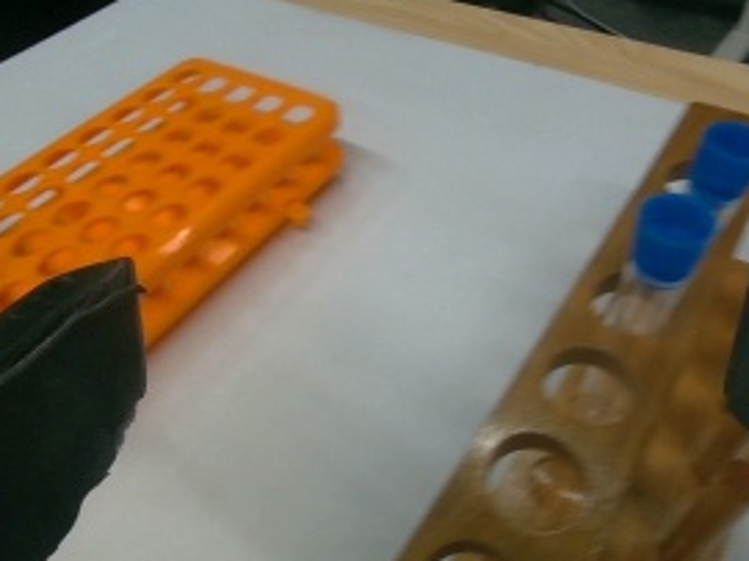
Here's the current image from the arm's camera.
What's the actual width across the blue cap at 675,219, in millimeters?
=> 15 mm
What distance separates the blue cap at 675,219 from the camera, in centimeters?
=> 13.5 cm
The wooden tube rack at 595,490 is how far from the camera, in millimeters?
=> 134 mm
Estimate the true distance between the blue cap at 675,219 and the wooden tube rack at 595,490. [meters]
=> 0.063 m
